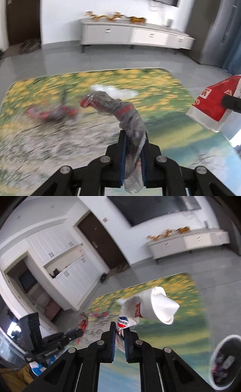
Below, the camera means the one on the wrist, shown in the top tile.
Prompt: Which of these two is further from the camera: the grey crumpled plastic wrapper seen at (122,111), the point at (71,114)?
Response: the point at (71,114)

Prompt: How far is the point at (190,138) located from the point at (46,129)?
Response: about 32.1 cm

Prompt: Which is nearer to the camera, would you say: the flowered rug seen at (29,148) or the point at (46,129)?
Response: the flowered rug seen at (29,148)

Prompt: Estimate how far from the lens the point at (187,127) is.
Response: about 28.4 cm

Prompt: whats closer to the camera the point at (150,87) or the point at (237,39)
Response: the point at (150,87)

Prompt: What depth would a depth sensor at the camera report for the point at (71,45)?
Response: about 171.0 cm

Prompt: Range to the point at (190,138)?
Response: about 26.1 cm

